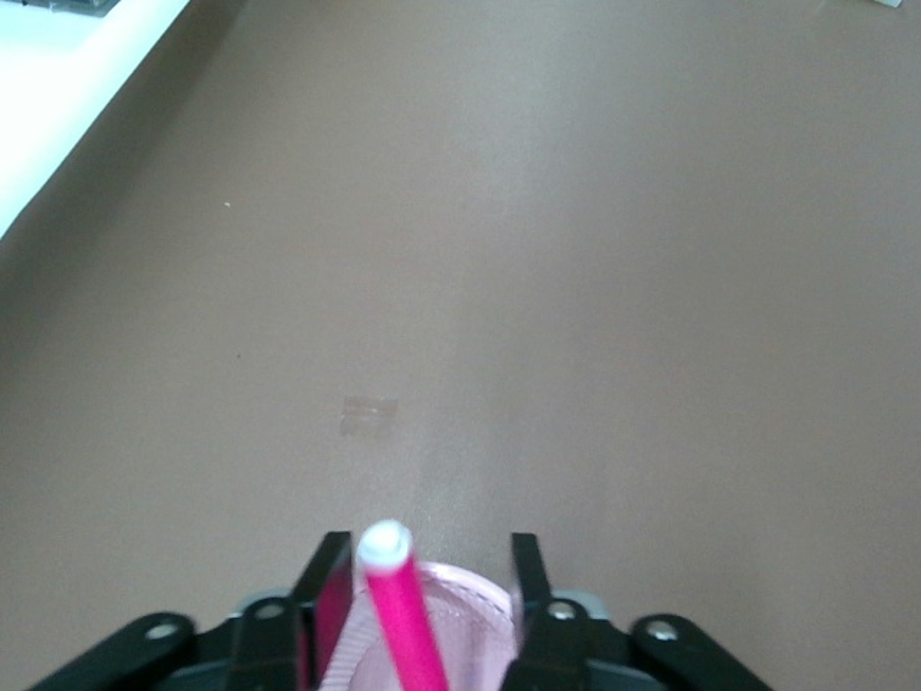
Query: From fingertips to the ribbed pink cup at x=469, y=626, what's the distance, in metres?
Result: 0.049
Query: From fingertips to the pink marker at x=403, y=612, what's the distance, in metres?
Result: 0.016
